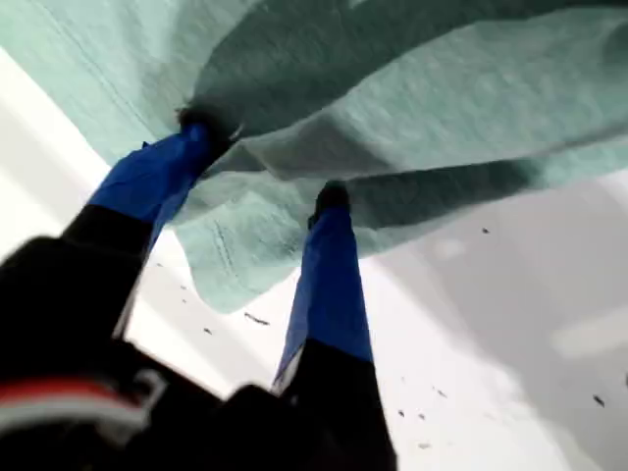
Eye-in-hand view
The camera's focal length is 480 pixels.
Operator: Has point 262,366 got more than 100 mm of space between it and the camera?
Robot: Yes.
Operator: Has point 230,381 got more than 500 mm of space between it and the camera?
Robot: No.
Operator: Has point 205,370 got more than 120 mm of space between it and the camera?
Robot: Yes.
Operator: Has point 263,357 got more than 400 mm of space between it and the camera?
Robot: No.
